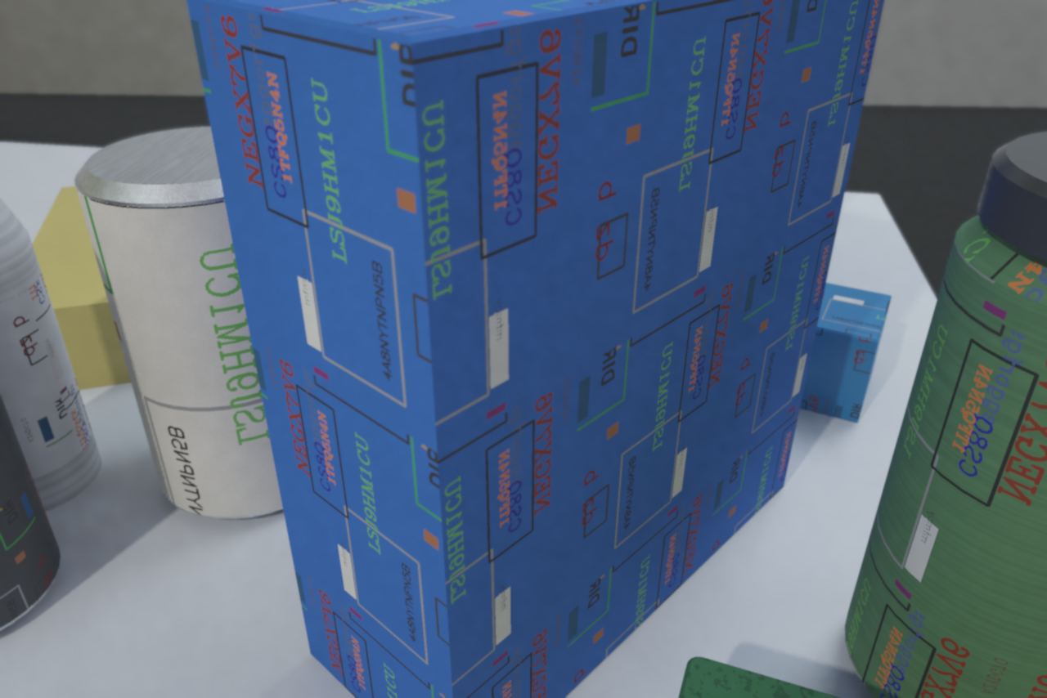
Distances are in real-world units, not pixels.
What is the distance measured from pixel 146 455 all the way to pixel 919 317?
14.35 inches

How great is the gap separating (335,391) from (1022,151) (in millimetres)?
149

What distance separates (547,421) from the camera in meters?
0.173

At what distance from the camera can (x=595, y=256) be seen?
165mm

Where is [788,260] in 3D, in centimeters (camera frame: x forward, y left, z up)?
(23.5, -7.5, 2.5)

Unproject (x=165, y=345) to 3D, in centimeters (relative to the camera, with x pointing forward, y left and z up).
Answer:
(25.1, 10.8, 0.1)

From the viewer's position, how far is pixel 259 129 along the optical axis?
0.495ft

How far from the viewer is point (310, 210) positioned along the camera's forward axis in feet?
0.489

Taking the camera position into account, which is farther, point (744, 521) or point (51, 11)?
point (51, 11)

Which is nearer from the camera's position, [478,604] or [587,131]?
[587,131]

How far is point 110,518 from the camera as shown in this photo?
0.957 ft

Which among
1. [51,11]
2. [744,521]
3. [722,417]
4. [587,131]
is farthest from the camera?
[51,11]

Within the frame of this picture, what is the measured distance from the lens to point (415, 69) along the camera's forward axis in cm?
11.6

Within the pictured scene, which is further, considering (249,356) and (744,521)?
(744,521)

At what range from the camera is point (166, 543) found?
0.922 feet

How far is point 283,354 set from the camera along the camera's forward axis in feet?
0.587

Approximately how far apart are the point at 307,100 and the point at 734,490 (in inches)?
7.48

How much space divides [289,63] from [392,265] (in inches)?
1.46

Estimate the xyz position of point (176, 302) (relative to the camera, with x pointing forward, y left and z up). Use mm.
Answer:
(243, 101, 13)

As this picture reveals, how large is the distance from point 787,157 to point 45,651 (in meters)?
0.250

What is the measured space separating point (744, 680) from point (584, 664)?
0.161ft

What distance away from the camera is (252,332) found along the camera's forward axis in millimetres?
186

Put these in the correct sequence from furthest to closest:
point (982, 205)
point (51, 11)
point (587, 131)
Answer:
point (51, 11), point (982, 205), point (587, 131)
